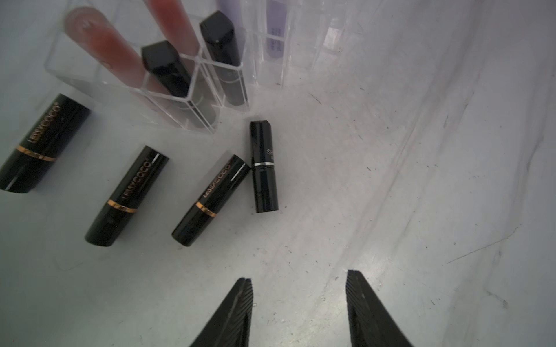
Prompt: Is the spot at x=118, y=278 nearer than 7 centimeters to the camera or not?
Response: No

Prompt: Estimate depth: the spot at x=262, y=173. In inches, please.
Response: Roughly 6.5 inches

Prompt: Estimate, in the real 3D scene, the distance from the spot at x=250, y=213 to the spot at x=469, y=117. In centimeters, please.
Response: Roughly 25.2 centimeters

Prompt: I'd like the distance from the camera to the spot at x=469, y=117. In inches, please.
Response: Roughly 8.4 inches

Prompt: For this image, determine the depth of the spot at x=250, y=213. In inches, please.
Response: Roughly 6.8 inches

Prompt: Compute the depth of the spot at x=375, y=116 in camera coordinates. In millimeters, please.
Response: Roughly 200 millimeters

